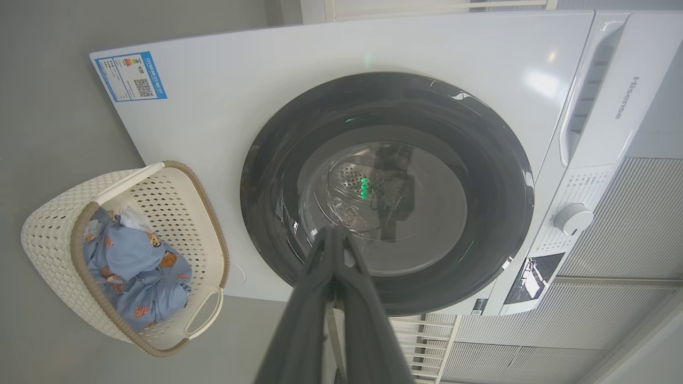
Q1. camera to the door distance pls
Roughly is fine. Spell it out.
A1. four hundred thirty millimetres

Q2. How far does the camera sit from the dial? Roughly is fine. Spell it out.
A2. three hundred ninety-nine millimetres

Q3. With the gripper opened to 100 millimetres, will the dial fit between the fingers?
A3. yes

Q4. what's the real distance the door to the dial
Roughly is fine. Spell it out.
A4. four hundred eighty-two millimetres

